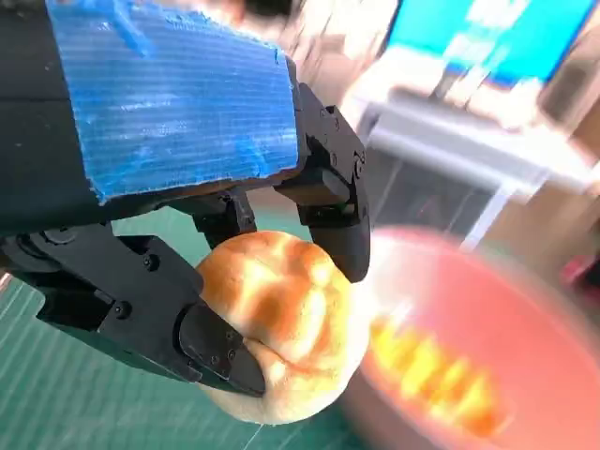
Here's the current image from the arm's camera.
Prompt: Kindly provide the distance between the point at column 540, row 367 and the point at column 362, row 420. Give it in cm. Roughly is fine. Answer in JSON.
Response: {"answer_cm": 16}

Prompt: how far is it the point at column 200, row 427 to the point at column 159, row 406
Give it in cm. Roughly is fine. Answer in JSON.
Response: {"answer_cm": 3}

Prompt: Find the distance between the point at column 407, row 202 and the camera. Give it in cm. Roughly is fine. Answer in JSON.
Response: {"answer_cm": 131}

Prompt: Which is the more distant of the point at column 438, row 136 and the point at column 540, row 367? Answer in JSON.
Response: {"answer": "point at column 438, row 136"}

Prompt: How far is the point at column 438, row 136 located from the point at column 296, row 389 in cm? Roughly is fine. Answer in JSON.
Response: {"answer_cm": 115}

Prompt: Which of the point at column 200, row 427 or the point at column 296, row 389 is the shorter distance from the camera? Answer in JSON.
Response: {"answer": "point at column 296, row 389"}

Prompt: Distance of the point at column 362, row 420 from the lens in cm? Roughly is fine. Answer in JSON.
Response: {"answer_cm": 23}

